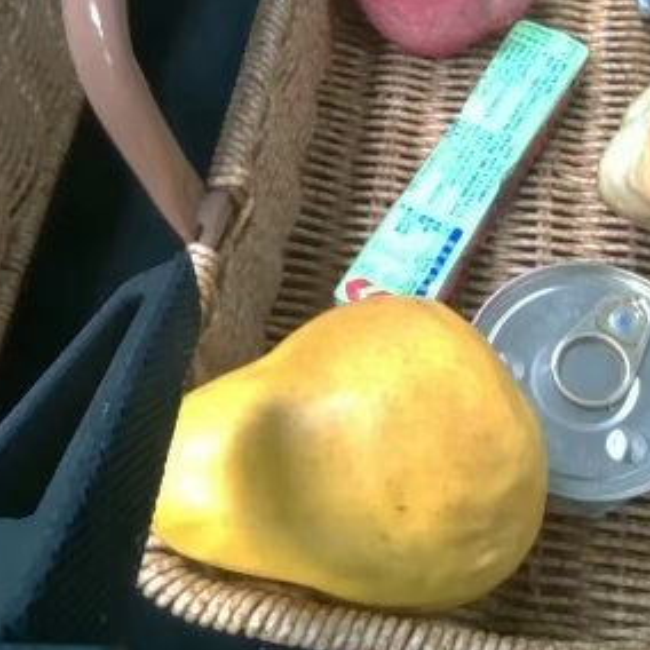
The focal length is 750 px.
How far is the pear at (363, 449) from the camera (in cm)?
15.8
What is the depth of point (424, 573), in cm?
14.8
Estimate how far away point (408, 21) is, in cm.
25.9
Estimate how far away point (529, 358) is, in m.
0.199
